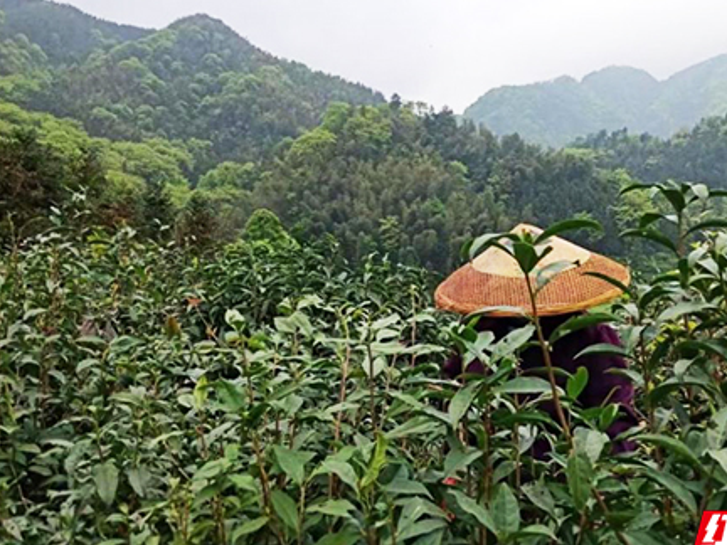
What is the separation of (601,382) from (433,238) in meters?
35.9

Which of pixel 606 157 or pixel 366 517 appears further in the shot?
pixel 606 157

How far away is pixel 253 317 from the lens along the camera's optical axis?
285 centimetres

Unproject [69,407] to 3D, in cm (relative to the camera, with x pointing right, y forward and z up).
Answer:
(-65, 169, -30)

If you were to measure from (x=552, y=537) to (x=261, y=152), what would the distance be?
2364 inches

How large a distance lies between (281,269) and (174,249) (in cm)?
95

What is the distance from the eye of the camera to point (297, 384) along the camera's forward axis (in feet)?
3.28

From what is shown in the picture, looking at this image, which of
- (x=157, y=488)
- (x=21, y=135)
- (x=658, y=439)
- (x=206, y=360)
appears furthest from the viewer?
(x=21, y=135)

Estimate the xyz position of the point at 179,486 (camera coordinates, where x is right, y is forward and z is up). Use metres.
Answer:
(-0.23, 0.97, -0.27)

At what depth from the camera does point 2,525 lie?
123 cm

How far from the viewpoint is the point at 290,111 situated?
68259mm

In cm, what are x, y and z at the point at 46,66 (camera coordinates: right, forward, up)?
(-2769, 6704, 1807)

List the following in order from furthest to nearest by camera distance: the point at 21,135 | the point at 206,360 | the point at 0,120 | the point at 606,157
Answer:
1. the point at 606,157
2. the point at 0,120
3. the point at 21,135
4. the point at 206,360

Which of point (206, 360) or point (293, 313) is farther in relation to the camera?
point (206, 360)

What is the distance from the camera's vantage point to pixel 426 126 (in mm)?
57050

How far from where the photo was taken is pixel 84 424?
1665 mm

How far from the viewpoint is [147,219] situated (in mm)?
8479

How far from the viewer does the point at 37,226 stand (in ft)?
18.1

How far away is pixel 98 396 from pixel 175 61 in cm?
8006

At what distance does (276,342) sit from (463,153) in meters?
53.2

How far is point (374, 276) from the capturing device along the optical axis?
2934 millimetres

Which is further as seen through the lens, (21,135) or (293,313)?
(21,135)

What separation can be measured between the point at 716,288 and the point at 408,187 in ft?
141
